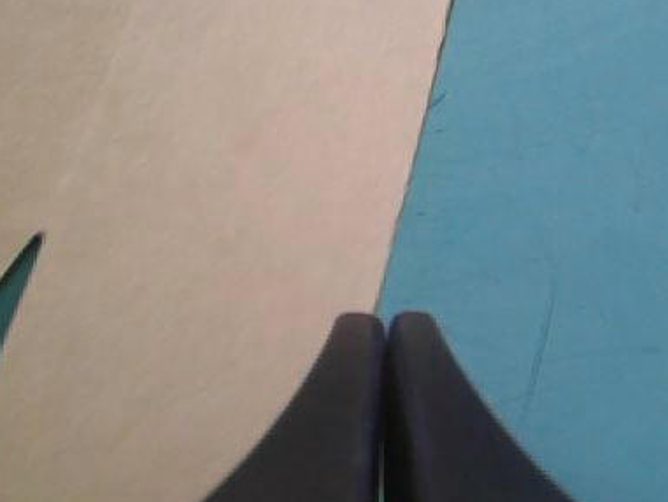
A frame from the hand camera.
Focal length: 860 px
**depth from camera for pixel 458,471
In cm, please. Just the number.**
8.2

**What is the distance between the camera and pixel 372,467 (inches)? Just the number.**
3.5

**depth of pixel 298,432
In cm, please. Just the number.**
8.9

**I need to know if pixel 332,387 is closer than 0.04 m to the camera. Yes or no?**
no

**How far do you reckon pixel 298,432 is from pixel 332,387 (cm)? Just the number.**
1.0

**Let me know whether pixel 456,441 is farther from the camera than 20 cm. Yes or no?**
no

